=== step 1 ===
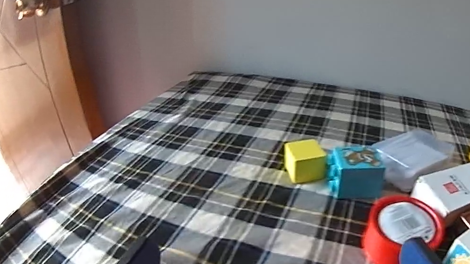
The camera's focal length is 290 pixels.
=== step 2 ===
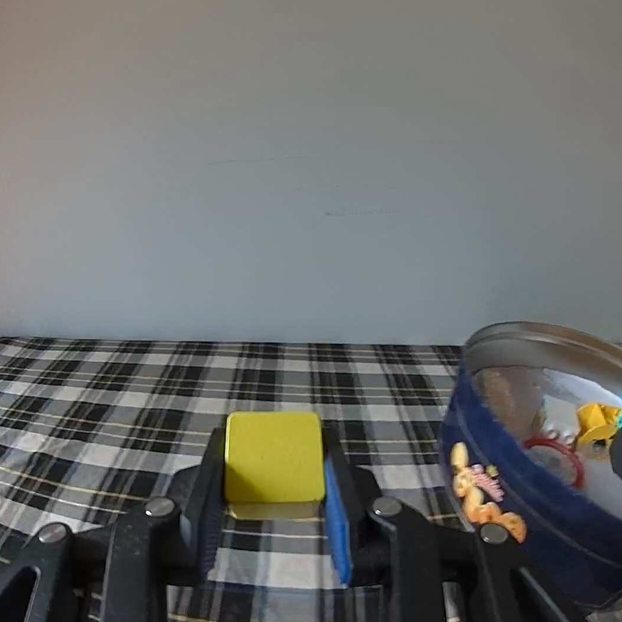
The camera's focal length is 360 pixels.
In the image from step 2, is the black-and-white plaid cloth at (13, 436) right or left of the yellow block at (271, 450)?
left
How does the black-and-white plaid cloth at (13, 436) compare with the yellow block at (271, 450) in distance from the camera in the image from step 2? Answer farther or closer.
farther
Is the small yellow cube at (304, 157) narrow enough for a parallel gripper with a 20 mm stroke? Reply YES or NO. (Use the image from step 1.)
NO
